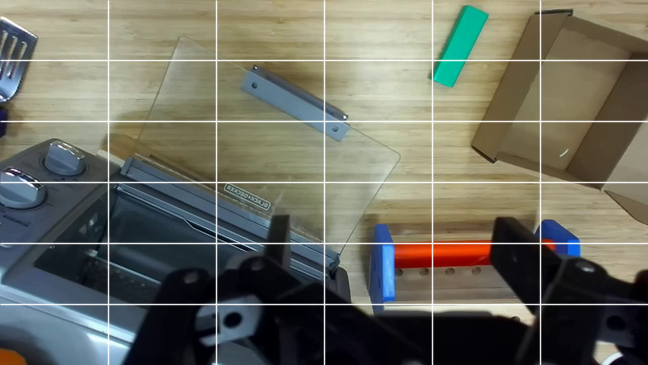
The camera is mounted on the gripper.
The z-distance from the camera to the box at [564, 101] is 0.50 meters.
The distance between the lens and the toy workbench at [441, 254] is 0.52 meters.
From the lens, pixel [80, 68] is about 0.47 meters away.
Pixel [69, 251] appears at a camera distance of 0.38 meters.
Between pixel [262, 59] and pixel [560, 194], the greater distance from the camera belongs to pixel [560, 194].
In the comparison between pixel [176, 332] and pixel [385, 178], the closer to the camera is pixel [176, 332].
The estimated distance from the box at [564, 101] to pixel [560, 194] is 0.14 meters.
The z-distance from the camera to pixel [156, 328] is 0.09 meters.
